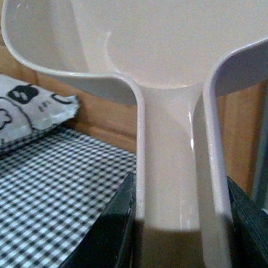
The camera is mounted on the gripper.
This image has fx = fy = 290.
Operator: How much distance separates the camera from the beige-pink plastic scoop-shaped dustpan at <210, 17> in centimeters? Roughly is fine. Just the number.
Robot: 19
Operator: What's the as-the-crow-flies distance from the beige-pink plastic scoop-shaped dustpan at <210, 17> to the spot at <237, 201> in centimeters? Roughly is fine. Just the number.
Robot: 15
Operator: distance from camera to the spot at <44, 216> in centimeters? Roughly is fine. Just the number.
Robot: 59
Operator: What is the depth value of the spot at <257, 261> in centimeters? Roughly is fine. Just the number.
Robot: 7
Operator: Could you estimate how far the spot at <205, 117> is from the camera in centimeters? Roughly is fine. Just the number.
Robot: 10
Operator: What's the distance from my viewpoint to the spot at <69, 63> in centimeters? Roughly is fine. Just the number.
Robot: 22
